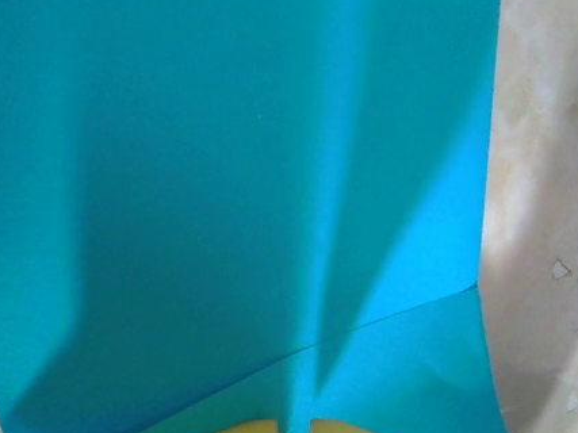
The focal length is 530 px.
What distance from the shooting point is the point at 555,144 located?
0.137 meters

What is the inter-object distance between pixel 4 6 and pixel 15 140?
14mm

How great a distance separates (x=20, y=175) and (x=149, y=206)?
0.016 meters

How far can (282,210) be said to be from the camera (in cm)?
8.4

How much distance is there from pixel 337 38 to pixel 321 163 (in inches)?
0.76

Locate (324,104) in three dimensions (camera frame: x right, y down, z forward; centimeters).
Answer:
(0.6, -1.8, 8.6)

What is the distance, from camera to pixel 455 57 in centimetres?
10.4

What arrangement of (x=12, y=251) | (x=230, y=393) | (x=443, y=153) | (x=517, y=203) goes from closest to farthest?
(x=12, y=251), (x=230, y=393), (x=443, y=153), (x=517, y=203)

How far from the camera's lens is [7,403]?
0.063 m

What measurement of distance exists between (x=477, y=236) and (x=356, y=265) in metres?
0.038

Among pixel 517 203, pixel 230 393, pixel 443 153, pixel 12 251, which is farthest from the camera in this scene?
pixel 517 203

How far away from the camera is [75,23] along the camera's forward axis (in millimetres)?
62

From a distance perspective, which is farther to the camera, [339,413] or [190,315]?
[339,413]

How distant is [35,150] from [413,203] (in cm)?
6.8

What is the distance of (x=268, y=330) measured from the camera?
87 mm

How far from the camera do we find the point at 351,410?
0.331 ft

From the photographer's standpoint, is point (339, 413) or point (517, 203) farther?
point (517, 203)

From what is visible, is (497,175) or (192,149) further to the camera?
(497,175)

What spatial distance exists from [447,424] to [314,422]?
47 millimetres

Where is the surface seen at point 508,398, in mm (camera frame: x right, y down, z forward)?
(61, 51, 145)

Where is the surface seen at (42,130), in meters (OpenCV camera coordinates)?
(-0.028, -0.010, 0.061)

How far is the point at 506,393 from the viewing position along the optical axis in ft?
0.473

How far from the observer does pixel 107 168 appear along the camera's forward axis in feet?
0.218
